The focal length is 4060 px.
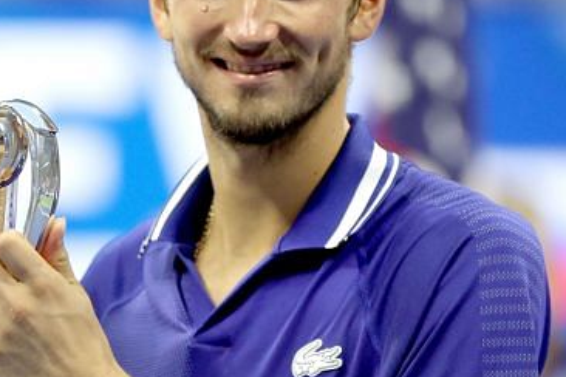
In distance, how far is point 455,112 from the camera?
9592 mm

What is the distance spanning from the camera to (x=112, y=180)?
36.9ft

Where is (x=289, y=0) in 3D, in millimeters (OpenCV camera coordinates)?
(6, -165, 3567)

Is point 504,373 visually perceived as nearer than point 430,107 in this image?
Yes

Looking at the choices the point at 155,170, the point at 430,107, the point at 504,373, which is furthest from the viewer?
the point at 155,170

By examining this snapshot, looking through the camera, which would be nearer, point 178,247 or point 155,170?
point 178,247

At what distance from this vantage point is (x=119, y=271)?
4118 millimetres

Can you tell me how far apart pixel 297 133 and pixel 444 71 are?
588 centimetres

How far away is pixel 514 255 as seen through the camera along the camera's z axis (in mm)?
3544

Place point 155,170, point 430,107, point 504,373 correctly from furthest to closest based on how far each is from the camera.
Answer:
point 155,170
point 430,107
point 504,373

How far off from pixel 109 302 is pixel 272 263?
1.22ft

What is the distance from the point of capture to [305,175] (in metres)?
3.83

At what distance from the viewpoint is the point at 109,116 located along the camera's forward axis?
11.3 m

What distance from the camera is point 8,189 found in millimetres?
3680

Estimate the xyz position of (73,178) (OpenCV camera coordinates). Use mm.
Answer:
(-579, -28, 11223)

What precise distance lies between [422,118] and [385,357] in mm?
6040

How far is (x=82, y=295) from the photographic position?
11.0ft

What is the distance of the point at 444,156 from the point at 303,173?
18.9ft

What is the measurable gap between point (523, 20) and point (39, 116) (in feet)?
26.4

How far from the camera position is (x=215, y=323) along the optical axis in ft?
12.3

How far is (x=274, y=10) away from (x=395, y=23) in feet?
20.4

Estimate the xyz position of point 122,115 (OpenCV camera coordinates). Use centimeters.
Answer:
(-44, -20, 1127)
